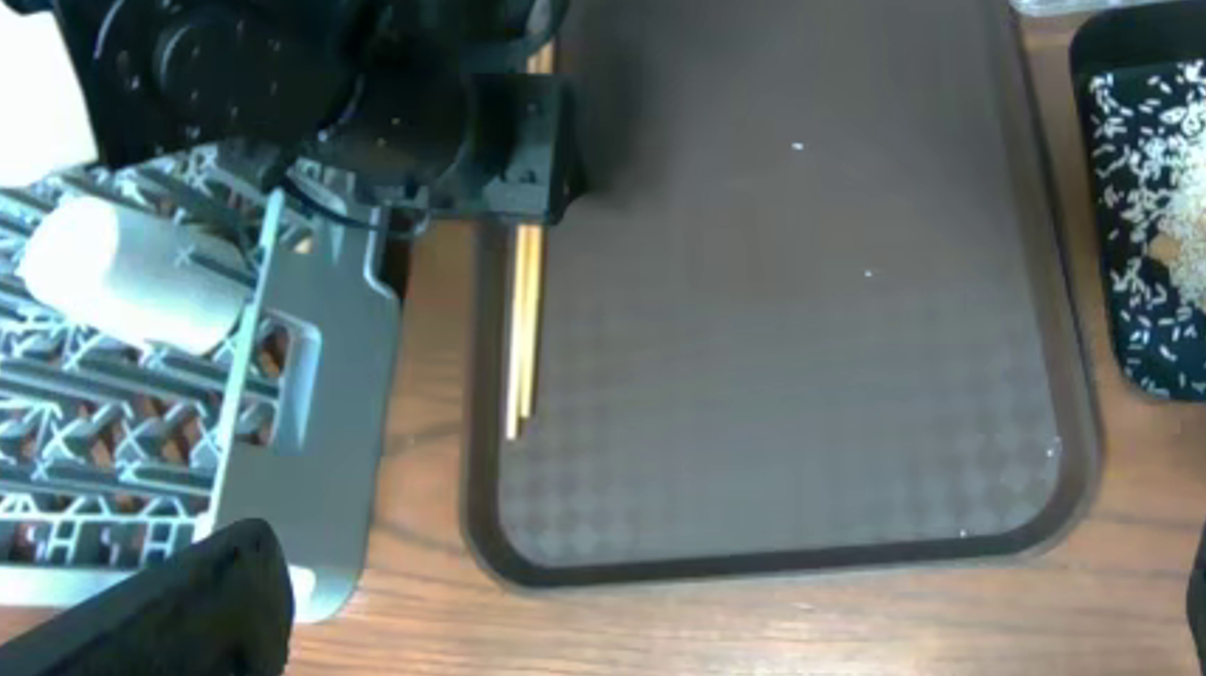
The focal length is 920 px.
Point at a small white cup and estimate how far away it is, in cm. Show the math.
Location: (125, 266)
Endpoints: (115, 335), (155, 215)
Size in pixels = sqrt((155 - 115)^2 + (335 - 215)^2) = 126 px
Physical size: about 6.6 cm
Distance = focal length * physical size / size in pixels = 920 * 6.6 / 126 = 48.2 cm
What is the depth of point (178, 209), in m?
0.523
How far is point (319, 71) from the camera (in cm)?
29.8
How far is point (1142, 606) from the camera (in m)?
0.372
